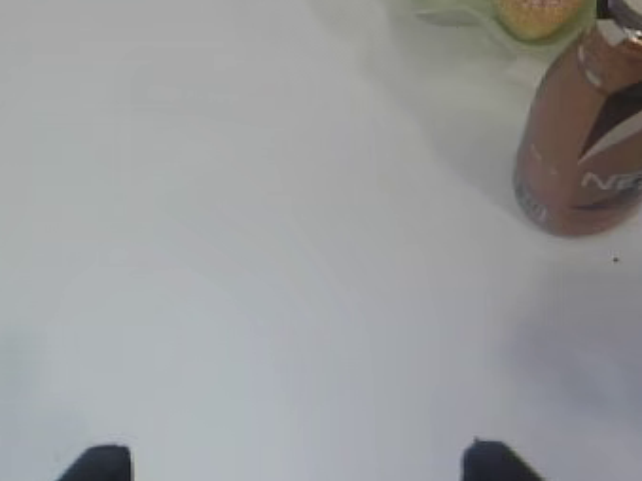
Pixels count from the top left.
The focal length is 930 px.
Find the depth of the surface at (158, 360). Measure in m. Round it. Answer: 0.41
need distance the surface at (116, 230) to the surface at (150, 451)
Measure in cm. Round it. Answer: 11
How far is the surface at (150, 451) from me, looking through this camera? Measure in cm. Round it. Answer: 40
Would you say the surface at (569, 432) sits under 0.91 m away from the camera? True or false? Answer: True
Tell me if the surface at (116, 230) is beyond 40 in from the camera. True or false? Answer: False
